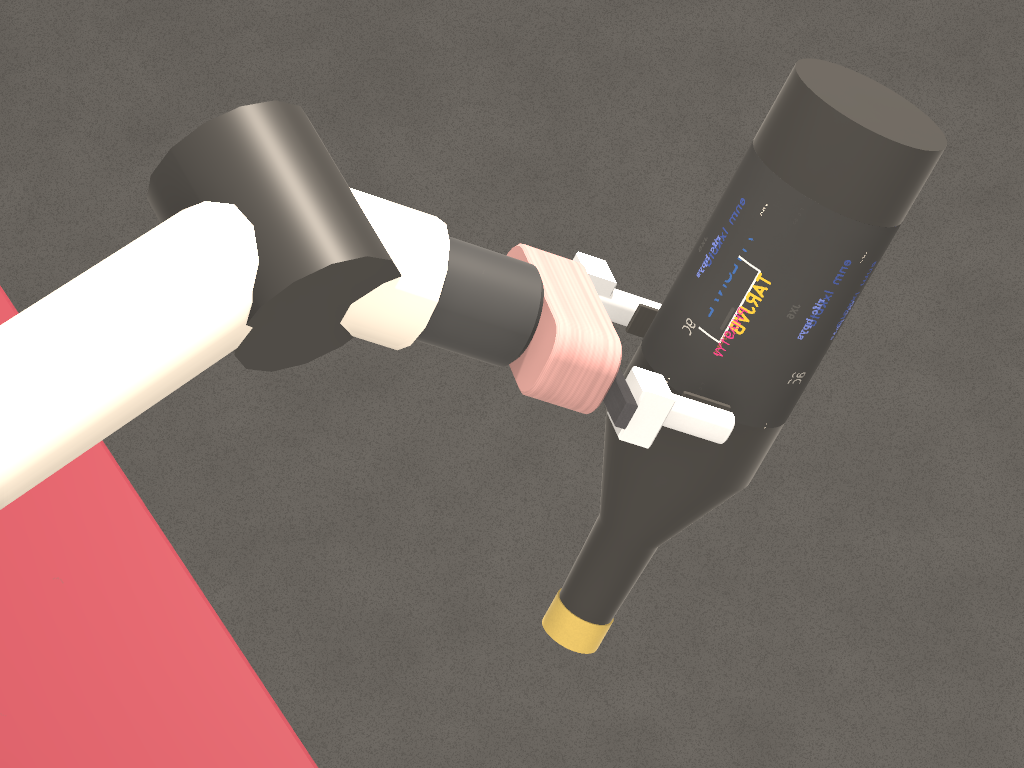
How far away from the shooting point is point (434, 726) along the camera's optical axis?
8.217 ft

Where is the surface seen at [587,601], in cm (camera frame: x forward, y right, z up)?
(144.1, 3.6, -10.3)

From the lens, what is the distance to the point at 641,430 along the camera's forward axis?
1.334 metres

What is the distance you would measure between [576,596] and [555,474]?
1.160 m

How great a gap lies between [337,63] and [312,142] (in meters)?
1.484

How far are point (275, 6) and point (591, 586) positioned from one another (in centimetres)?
146.0

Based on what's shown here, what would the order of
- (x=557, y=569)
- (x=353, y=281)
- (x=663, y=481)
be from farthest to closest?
(x=557, y=569) → (x=663, y=481) → (x=353, y=281)

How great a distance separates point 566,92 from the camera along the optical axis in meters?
2.768

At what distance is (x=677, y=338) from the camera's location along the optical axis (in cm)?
137.2

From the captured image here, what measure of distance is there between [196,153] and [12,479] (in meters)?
0.181

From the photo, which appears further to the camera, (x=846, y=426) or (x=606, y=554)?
(x=846, y=426)

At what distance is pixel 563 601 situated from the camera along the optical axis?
145.0 centimetres

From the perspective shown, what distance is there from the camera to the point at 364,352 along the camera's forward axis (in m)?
2.652

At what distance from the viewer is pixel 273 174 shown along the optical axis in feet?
4.214

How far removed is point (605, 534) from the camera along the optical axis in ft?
4.689

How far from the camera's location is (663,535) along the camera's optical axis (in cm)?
142.1

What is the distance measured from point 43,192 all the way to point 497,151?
0.407m

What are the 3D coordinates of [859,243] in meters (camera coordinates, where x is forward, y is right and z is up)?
(1.339, 0.153, 0.062)

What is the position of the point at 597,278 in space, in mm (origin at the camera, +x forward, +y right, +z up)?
(1413, 40, 49)

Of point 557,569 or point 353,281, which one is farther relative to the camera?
point 557,569

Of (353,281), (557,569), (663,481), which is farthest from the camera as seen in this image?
(557,569)

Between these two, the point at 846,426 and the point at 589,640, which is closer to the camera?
the point at 589,640

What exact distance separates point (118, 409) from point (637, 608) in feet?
4.468
